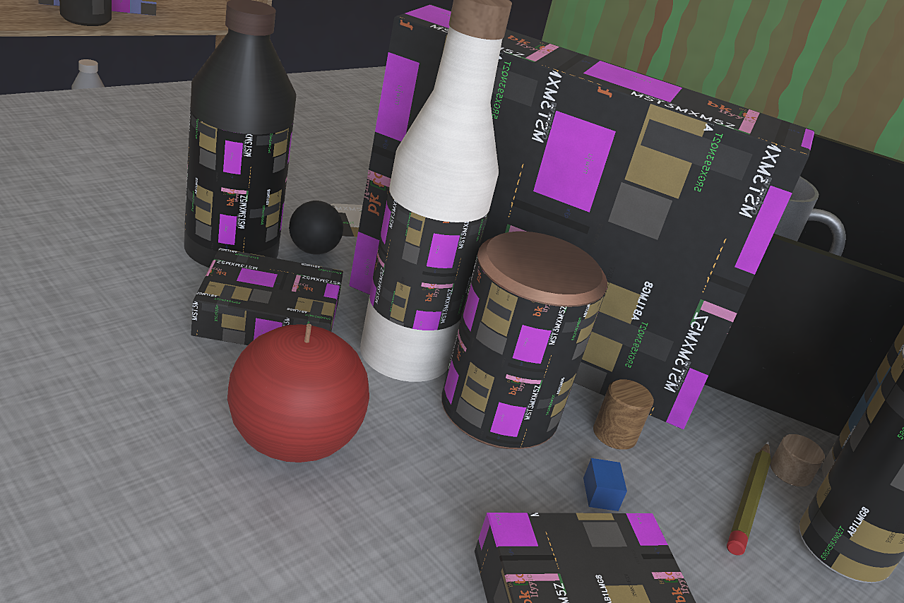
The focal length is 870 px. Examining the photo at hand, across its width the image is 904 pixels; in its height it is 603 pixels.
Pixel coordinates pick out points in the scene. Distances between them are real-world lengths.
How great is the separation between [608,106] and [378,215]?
0.574ft

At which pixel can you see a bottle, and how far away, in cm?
[239,140], 55.5 cm

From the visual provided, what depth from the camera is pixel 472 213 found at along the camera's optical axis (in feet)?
1.605

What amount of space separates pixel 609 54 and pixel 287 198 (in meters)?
0.610

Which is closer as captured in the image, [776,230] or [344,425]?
[344,425]

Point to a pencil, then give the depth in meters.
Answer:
[749, 502], 0.502 meters

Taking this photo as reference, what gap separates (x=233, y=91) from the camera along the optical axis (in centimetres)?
54.2

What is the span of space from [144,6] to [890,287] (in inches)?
52.58

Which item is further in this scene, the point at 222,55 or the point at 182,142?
the point at 182,142

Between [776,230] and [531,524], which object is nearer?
[531,524]

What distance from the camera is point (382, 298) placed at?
0.524 meters

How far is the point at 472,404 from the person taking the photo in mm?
499

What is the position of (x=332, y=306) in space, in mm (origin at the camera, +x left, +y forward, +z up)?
(75, 550, -3)

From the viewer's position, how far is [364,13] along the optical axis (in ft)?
11.331

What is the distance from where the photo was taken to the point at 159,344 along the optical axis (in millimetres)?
527

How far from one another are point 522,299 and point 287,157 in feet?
0.734

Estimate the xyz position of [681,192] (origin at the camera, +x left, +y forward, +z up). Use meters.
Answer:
(-0.131, 0.496, 0.062)

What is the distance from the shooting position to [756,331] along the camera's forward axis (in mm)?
581

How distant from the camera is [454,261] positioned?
19.80 inches
